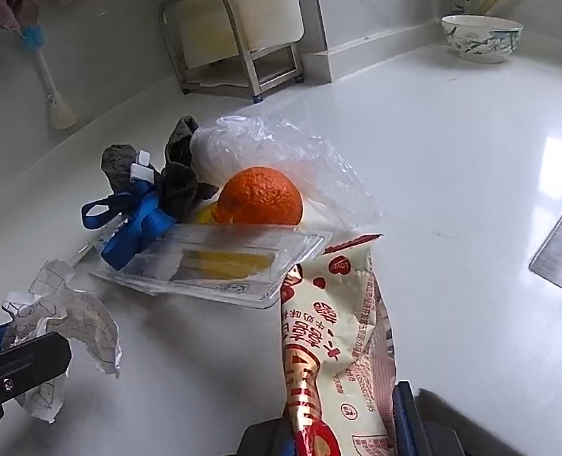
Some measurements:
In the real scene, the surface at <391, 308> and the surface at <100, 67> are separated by 0.565 m, point to point.
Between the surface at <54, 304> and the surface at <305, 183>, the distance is 0.142 m.
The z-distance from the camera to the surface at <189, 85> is 0.591 m.
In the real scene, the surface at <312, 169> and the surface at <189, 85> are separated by 0.463 m, point to point.
